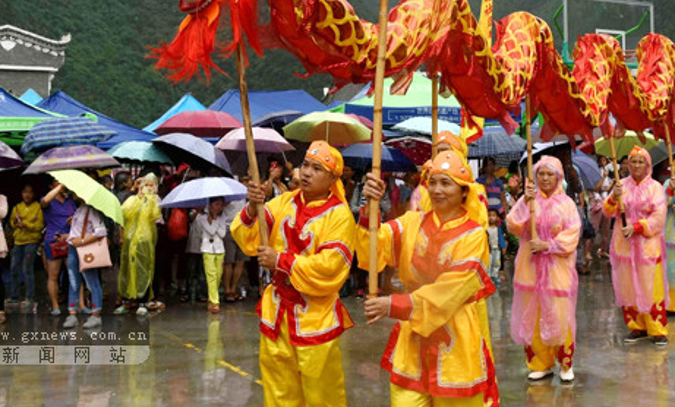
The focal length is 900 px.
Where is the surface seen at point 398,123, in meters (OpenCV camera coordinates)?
(0.83, -1.08, 12.14)

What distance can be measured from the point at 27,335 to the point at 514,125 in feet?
15.8

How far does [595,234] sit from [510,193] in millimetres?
1940

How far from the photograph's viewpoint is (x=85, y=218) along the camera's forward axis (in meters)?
8.85

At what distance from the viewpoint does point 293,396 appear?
4.22 m

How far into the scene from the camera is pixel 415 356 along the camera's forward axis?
3839 mm

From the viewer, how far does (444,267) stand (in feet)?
12.8

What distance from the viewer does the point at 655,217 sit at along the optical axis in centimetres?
726

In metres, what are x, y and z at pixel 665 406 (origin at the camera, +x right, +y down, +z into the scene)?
(2.02, 1.25, 5.49)

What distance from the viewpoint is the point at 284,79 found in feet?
132

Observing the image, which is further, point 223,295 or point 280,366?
point 223,295

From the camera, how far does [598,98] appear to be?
23.8ft

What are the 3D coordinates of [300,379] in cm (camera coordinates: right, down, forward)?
(-16, 80, 424)

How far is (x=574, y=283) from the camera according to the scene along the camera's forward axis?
20.0 feet

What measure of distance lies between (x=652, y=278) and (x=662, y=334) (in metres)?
0.47

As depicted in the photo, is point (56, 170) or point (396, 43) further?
point (56, 170)

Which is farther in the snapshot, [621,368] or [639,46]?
[639,46]

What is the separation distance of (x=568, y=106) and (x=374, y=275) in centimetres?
363

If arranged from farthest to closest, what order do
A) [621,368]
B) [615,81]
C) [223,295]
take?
[223,295], [615,81], [621,368]

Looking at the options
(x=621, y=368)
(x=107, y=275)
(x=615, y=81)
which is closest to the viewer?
(x=621, y=368)

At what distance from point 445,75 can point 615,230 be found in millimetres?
2781

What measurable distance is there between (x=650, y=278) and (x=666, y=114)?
2.46 meters

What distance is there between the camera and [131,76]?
42.0 m
